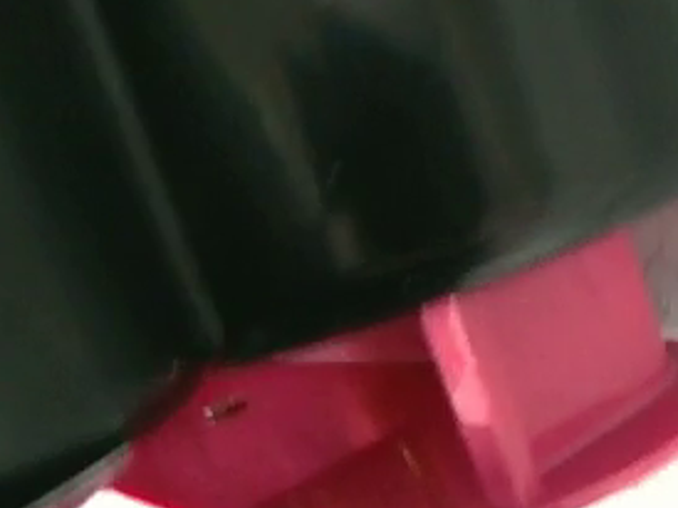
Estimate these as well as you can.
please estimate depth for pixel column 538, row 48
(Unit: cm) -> 6.5
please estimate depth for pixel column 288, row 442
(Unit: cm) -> 10.6
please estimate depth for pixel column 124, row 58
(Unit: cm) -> 6.5
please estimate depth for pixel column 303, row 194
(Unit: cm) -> 6.4
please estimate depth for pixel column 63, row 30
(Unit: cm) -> 6.3
